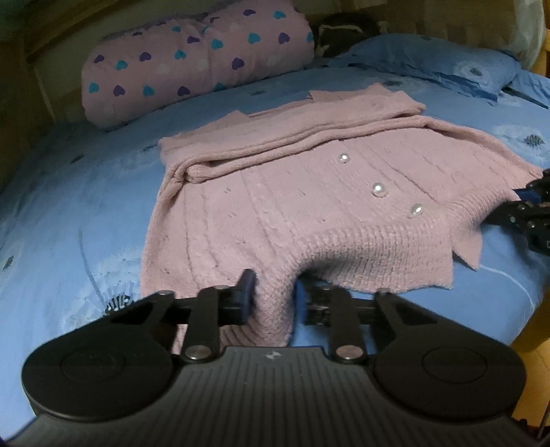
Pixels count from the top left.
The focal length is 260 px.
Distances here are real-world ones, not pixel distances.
* **measured distance the point at 258,438 to the point at 327,7:** 1773mm.
* **the point at 258,438 z-depth:** 34mm.
* **closer one (the point at 171,192, the point at 375,189):** The point at 375,189.
* **the point at 327,7 vs the point at 237,167 closest:** The point at 237,167.
* **the point at 305,51 observed depth:** 775mm.
* **depth reading for the point at 317,383:** 49mm.
* **true distance the point at 317,383 to the point at 171,192:** 263mm.
